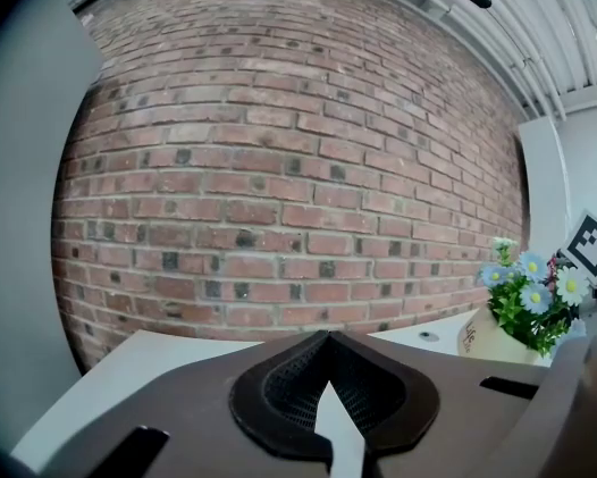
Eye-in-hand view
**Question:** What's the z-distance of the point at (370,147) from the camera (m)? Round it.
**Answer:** about 0.40 metres

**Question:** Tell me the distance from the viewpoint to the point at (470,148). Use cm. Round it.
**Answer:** about 46 centimetres

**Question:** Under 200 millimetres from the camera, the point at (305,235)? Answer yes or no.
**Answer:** no

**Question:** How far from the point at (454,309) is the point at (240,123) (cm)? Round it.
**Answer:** about 91 centimetres

